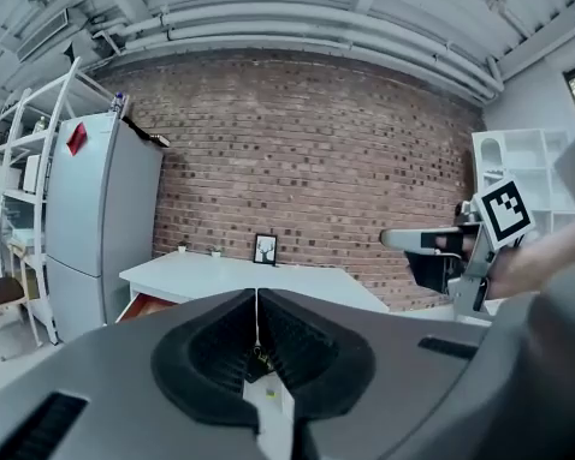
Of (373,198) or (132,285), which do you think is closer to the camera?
(132,285)

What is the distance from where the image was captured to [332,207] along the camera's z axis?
131.6 centimetres

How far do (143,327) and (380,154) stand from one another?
1628mm

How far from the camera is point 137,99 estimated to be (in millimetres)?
1023

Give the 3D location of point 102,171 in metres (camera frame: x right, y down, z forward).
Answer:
(-0.848, -0.250, 0.551)

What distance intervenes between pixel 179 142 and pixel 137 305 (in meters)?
1.163

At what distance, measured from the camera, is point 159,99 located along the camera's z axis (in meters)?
1.057

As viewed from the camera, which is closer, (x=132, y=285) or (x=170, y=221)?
(x=132, y=285)

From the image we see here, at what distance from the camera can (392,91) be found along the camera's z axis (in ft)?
4.248

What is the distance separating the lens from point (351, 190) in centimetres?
132.2

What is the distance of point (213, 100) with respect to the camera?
3.693ft

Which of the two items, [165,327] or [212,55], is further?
[212,55]

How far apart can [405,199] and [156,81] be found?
7.894 feet

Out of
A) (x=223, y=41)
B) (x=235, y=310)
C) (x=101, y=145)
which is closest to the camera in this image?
(x=235, y=310)

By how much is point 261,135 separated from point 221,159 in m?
0.345

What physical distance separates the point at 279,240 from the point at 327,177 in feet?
1.892

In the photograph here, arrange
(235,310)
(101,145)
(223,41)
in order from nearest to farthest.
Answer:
(235,310)
(101,145)
(223,41)

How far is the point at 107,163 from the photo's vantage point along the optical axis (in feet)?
1.871

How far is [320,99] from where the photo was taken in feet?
4.024

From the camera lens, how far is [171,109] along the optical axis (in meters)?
1.087

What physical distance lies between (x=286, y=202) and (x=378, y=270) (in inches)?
35.44

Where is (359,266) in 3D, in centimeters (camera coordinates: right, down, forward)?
(54.5, 27.9, 138.6)

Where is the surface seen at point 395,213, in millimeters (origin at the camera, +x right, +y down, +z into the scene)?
(858, -114, 1383)
